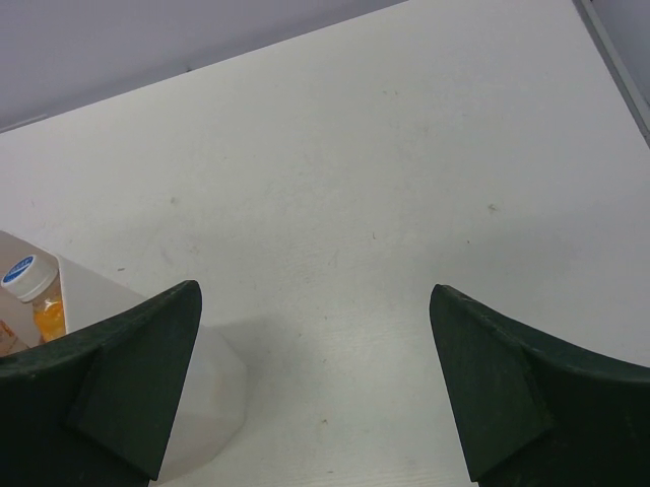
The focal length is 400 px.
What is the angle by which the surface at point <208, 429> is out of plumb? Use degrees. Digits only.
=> 2
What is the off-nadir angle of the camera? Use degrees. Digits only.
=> 26
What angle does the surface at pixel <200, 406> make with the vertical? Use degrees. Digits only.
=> 2
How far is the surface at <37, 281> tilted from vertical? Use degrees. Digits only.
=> 30
